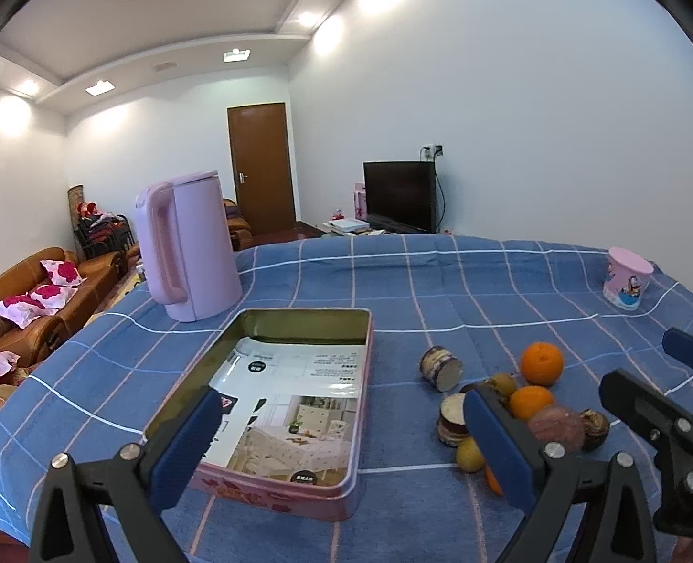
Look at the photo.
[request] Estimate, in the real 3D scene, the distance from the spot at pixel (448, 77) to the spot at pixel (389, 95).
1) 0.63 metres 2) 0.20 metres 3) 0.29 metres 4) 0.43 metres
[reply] 1
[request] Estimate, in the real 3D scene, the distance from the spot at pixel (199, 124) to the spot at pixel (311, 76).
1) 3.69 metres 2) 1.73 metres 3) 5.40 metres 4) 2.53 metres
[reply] 2
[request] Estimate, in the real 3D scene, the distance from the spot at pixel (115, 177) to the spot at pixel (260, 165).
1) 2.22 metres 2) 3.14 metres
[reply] 1
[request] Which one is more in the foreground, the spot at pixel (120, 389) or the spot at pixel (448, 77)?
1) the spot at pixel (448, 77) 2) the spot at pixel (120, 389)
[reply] 2
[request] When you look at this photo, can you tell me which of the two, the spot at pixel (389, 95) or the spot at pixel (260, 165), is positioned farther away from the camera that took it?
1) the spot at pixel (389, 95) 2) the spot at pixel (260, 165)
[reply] 2
